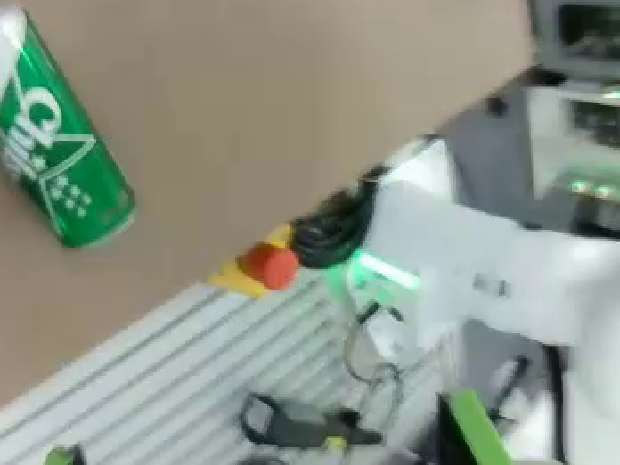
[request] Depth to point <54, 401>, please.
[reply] Around 21.9in
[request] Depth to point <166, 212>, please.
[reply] Around 17.4in
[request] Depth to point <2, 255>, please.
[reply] Around 14.2in
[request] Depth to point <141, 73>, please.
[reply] Around 15.7in
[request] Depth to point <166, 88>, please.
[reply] Around 16.4in
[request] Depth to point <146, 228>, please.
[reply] Around 17.0in
